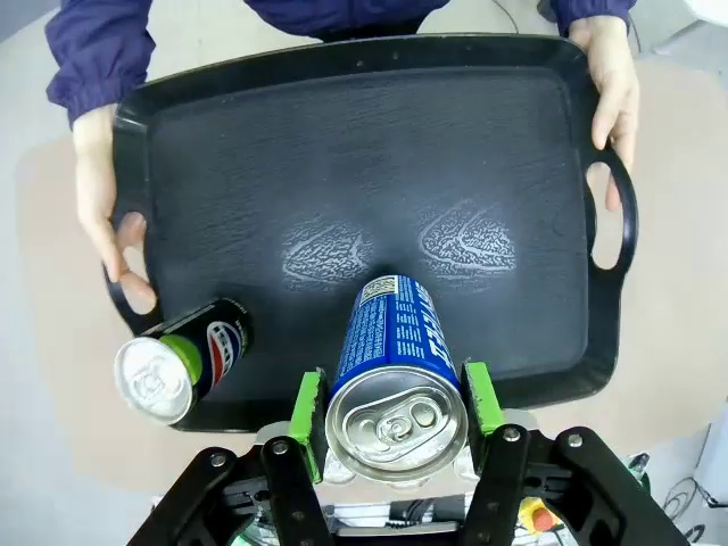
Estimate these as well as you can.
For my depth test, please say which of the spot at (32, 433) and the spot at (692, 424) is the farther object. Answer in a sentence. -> The spot at (32, 433) is more distant.
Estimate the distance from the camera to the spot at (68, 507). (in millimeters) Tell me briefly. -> 1317 millimetres.
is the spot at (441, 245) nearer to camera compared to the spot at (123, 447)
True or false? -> True.
